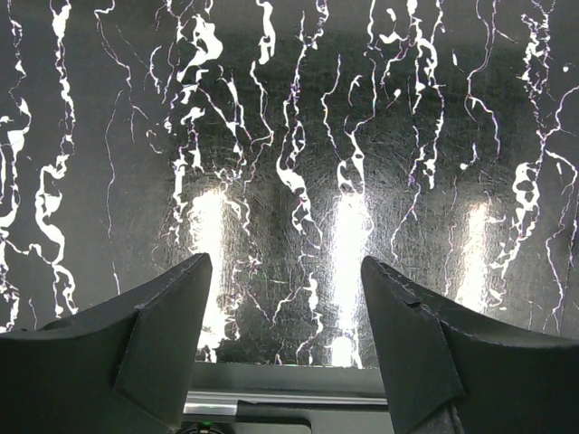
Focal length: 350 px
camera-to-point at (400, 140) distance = 12.5 inches
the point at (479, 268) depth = 13.0 inches
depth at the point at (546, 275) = 13.1 inches
